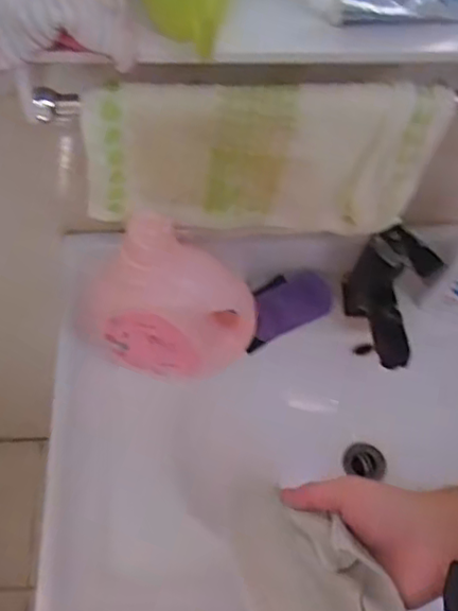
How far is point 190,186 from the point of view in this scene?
653 millimetres

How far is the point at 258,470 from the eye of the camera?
958 millimetres

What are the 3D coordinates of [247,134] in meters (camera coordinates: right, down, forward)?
(0.017, -0.159, 0.604)

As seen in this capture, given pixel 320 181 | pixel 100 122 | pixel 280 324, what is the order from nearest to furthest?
pixel 100 122, pixel 320 181, pixel 280 324

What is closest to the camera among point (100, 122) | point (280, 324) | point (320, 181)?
point (100, 122)

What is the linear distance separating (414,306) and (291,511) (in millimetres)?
412

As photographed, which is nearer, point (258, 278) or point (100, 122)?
point (100, 122)

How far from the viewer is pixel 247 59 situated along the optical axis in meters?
0.53

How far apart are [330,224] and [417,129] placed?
145mm

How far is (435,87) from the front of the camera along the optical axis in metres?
0.60

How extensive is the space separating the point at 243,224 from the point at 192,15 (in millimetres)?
272

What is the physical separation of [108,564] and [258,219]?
15.83 inches

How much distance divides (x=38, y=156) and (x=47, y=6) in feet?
1.16

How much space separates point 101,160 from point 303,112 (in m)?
0.19

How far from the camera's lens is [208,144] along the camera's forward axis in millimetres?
610

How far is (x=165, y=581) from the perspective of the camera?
0.73 metres

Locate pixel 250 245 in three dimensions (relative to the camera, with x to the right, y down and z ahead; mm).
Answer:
(28, -79, 860)

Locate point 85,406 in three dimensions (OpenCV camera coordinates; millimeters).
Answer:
(-181, 126, 851)

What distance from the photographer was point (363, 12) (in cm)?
53.2

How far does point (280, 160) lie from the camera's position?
2.106 feet

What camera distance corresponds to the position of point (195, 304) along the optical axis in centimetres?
72.2

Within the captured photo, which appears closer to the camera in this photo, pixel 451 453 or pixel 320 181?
pixel 320 181

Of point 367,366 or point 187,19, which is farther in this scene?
point 367,366
